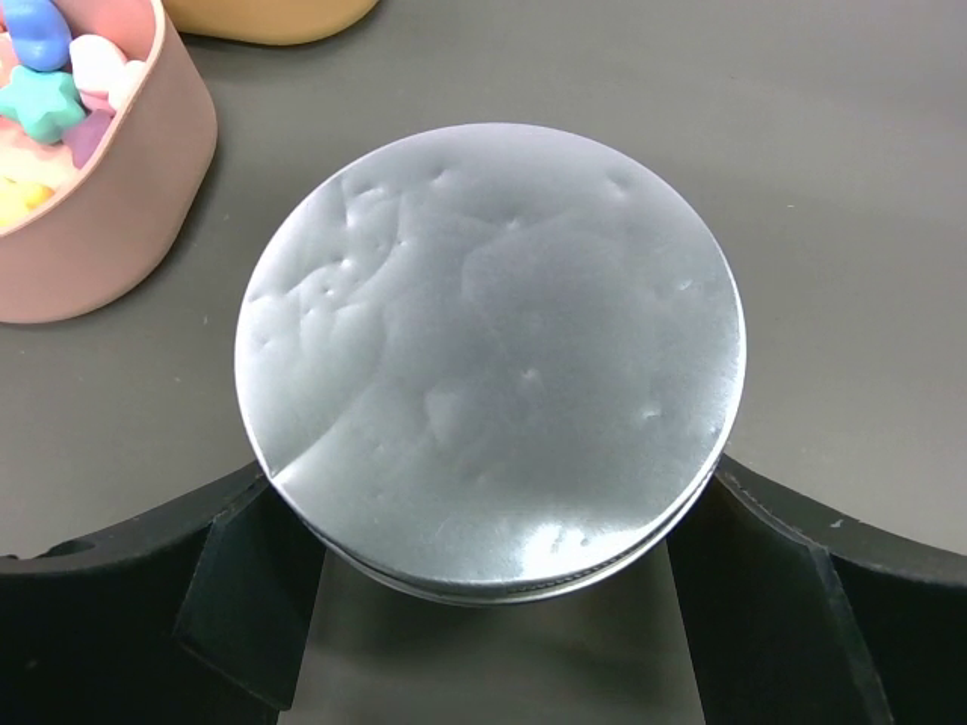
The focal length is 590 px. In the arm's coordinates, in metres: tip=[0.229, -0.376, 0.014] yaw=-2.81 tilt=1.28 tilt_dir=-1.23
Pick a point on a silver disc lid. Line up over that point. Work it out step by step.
Silver disc lid: at (491, 339)
Where the gripper would land: (495, 439)
Error right in the image ~ 0.002 m
Error up in the image ~ -0.002 m
Image right, in the arm's axes = (cos(yaw), sin(yaw)) = (cos(-2.81), sin(-2.81)) = (-0.946, -0.326)
Image up, in the arm's axes = (-sin(yaw), cos(yaw)) = (0.326, -0.946)
Move = error right * image right + error up * image up = 0.002 * (-0.946, -0.326) + (-0.002) * (0.326, -0.946) = (-0.003, 0.001) m
Target = tip + move = (0.229, -0.376) + (-0.003, 0.001) = (0.226, -0.375) m
Length of the move = sqrt((-0.003)**2 + 0.001**2) = 0.003 m
Lined up already (within 0.02 m)? 0.003 < 0.02, so yes
